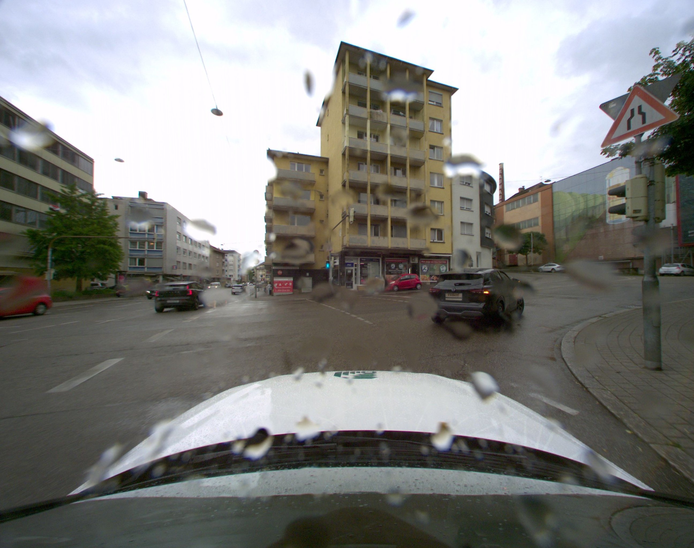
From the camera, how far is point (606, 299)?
11.1m

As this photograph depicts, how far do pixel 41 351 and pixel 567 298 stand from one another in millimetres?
17860

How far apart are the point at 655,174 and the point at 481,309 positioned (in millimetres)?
3607

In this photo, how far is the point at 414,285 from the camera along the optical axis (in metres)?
23.3

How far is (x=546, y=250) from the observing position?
53365 millimetres

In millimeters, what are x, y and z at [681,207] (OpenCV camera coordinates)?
(35992, -7022, 28359)

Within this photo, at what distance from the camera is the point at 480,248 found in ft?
101

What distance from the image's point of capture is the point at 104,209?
30244 millimetres

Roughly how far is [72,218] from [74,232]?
3.59 meters

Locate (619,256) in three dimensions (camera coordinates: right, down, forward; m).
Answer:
(42.46, -2.53, 41.22)

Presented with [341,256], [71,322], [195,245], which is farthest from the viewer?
[195,245]

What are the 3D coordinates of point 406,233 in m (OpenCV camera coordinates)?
(5.57, -3.91, 26.47)

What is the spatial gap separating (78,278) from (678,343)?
43304 millimetres

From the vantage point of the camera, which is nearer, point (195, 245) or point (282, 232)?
point (282, 232)

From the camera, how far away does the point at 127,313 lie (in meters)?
13.0

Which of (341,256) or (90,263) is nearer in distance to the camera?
(341,256)

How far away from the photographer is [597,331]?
5.95 meters

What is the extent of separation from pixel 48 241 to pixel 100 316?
2400 cm

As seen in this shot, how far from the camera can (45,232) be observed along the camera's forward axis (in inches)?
1033

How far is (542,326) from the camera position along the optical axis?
6.90 m

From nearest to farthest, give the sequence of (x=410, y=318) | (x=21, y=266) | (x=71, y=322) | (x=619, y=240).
1. (x=410, y=318)
2. (x=71, y=322)
3. (x=21, y=266)
4. (x=619, y=240)

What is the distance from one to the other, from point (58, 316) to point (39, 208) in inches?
1065
